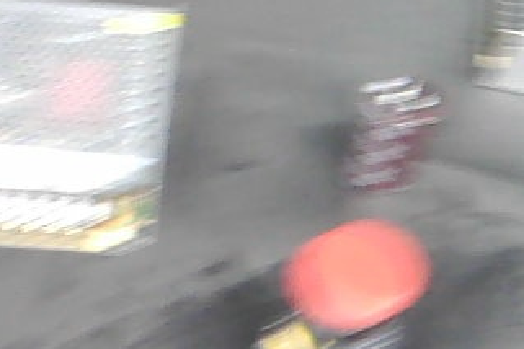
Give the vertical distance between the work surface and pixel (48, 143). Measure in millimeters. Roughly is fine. Relative to the work surface, the height of pixel (48, 143) is 39 millimeters.
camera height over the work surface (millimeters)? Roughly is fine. The camera is 304 millimeters above the work surface.
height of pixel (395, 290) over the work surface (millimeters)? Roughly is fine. Pixel (395, 290) is 75 millimeters above the work surface.
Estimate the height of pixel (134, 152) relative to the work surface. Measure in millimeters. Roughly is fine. Pixel (134, 152) is 39 millimeters above the work surface.
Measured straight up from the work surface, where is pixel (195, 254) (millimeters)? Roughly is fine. Measured up from the work surface, pixel (195, 254) is at 0 millimeters.
